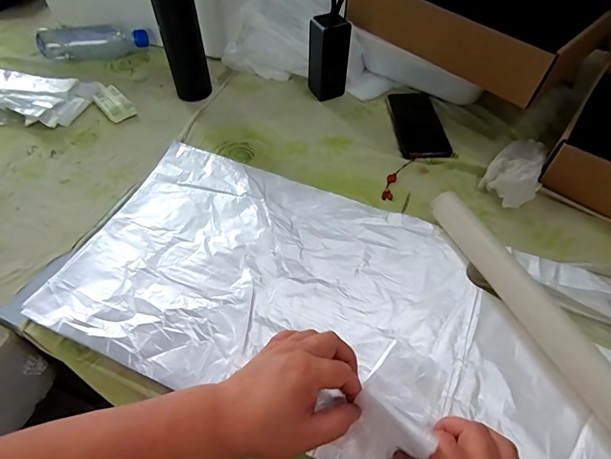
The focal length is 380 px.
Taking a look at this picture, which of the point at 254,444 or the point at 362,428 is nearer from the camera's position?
the point at 254,444

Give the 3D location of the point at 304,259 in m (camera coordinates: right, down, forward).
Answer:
(-0.001, 0.036, 0.465)

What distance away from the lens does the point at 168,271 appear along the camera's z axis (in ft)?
1.501

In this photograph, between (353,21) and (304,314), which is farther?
(353,21)

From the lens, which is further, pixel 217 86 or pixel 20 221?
pixel 217 86

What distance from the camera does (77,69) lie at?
2.597 feet

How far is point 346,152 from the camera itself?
60.3 cm

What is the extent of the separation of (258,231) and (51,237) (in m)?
0.281

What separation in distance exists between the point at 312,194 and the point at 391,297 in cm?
18.4

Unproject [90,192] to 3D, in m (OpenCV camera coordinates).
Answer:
(-0.316, -0.054, 0.557)

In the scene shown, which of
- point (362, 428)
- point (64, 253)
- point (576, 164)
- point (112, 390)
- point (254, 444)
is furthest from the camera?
point (576, 164)

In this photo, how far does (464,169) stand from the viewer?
58.5 cm

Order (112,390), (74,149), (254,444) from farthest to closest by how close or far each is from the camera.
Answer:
(74,149) → (112,390) → (254,444)

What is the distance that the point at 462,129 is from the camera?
25.47 inches

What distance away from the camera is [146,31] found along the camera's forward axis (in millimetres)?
792

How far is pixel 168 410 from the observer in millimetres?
292

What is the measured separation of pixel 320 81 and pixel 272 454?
0.575m

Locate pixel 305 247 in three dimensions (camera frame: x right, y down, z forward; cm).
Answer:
(0.0, 2.3, 47.7)

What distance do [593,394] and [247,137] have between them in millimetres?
554

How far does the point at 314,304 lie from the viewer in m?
0.434

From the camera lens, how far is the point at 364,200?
551 mm

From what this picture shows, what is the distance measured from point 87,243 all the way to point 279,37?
1.666 feet

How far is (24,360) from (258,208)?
0.384m
